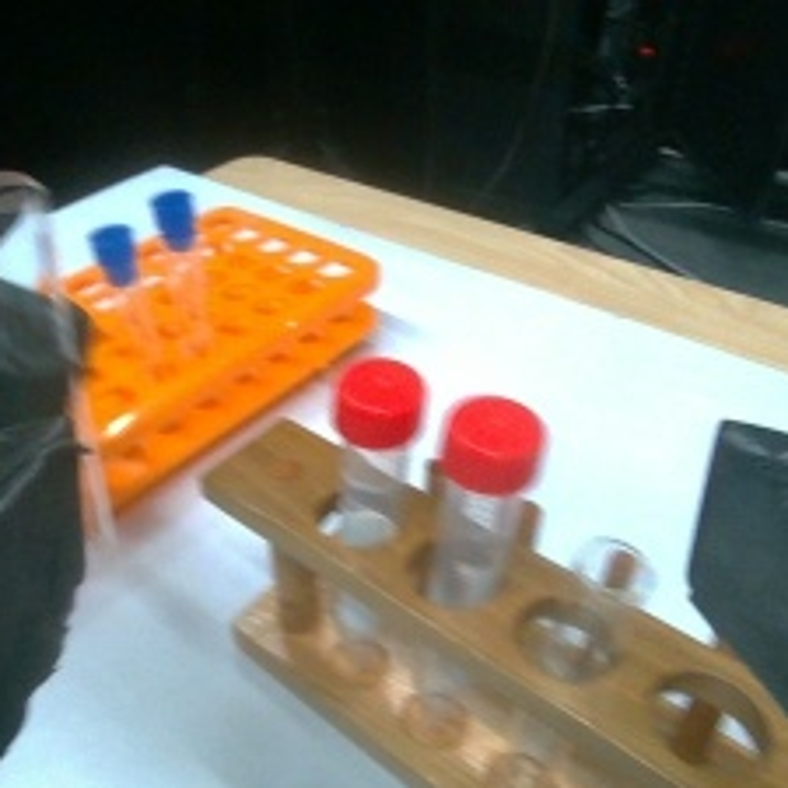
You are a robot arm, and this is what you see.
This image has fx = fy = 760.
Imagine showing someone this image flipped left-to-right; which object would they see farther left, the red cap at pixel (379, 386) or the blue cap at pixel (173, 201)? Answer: the red cap
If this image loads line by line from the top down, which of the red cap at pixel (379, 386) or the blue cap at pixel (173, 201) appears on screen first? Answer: the blue cap
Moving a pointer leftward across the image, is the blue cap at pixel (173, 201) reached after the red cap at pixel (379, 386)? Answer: yes
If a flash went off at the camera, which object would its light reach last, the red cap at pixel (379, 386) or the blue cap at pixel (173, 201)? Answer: the blue cap
